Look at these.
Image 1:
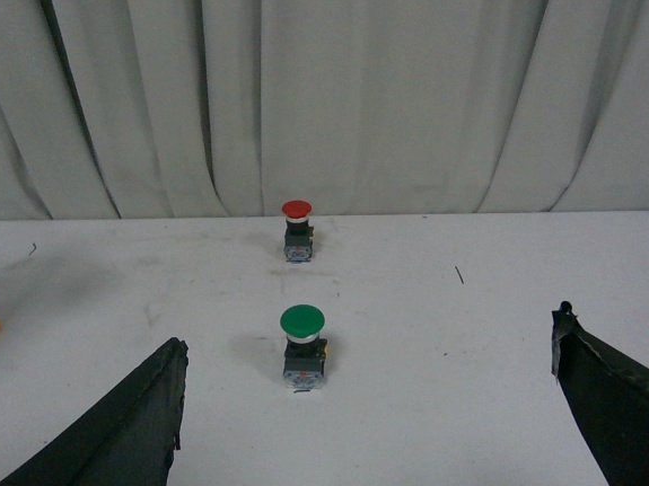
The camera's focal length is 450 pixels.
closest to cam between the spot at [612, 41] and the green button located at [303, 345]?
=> The green button located at [303, 345].
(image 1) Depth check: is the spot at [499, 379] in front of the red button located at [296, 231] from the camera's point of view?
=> Yes.
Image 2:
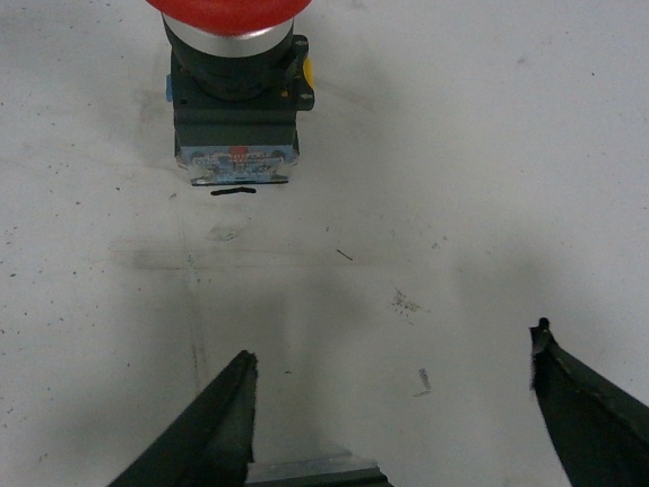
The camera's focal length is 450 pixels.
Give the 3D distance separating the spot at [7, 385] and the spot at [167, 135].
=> 8.8 cm.
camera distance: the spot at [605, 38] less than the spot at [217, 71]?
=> No.
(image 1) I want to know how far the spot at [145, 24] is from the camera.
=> 51.2 cm.
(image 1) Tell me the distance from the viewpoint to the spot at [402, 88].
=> 57.9 cm.
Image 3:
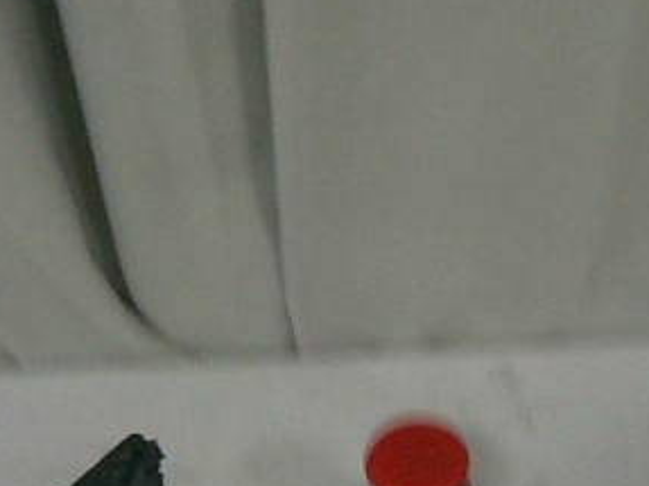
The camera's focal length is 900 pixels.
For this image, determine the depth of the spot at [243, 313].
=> 42.2 cm.
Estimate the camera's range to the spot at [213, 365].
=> 45.9 cm.
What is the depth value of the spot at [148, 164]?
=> 34.2 cm.
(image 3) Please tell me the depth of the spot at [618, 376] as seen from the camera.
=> 42.9 cm.
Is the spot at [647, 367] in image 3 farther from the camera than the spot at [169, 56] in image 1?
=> No.
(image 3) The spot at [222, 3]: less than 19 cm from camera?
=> No.
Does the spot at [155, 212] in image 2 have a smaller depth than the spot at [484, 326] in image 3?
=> Yes.
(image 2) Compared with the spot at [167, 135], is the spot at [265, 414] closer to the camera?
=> Yes.
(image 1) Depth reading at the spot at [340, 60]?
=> 55.5 cm.
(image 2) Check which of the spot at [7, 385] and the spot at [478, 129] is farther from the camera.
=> The spot at [478, 129].
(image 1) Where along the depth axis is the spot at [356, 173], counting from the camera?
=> 65.0 cm.
